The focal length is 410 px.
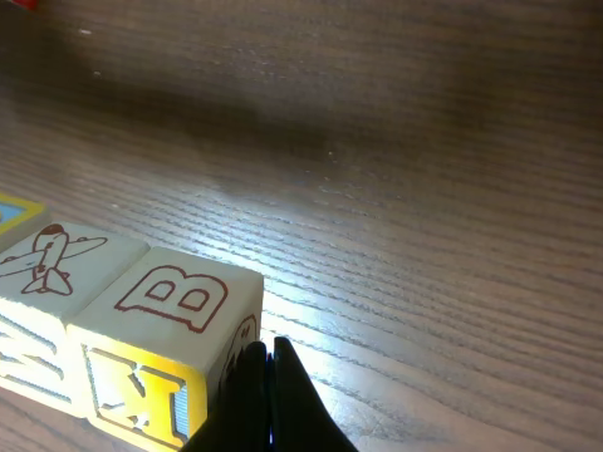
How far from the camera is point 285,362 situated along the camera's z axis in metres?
0.080

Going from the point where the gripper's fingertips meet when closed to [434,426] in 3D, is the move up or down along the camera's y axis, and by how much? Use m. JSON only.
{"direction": "down", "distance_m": 0.049}

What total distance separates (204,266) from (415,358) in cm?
10.9

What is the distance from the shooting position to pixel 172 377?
0.078 m

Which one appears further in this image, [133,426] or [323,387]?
[323,387]

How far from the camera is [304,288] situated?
0.173 m

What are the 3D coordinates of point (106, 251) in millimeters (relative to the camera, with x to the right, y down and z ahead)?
(-51, 7, 101)

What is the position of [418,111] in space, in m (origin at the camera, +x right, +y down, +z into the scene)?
(0.042, -0.042, 0.154)

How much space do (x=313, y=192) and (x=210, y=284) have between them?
8.0 centimetres

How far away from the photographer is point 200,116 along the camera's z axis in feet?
0.544

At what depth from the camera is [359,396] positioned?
178mm

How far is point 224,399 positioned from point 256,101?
0.405 feet

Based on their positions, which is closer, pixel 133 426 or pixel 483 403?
pixel 133 426

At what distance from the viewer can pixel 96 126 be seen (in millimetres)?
174

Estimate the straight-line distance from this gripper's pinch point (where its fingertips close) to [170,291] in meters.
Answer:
0.028

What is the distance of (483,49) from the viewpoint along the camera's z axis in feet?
0.482

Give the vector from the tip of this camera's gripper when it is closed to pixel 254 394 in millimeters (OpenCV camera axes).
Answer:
(2, -6, -26)

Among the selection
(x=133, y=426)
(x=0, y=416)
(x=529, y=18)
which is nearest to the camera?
(x=133, y=426)

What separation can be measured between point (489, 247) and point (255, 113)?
0.337 feet

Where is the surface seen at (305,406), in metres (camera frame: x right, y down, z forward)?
(0.001, 0.029, 0.065)

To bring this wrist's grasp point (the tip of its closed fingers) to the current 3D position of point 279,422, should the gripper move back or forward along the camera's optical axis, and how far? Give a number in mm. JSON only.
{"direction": "back", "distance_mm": 33}

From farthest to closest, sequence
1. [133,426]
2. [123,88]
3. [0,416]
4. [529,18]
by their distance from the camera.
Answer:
[0,416], [123,88], [529,18], [133,426]

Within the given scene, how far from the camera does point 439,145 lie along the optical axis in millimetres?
155

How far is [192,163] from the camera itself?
6.70 inches

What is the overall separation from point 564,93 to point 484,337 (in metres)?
0.092

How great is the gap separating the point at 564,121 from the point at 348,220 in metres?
0.080

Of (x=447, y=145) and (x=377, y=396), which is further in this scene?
(x=377, y=396)
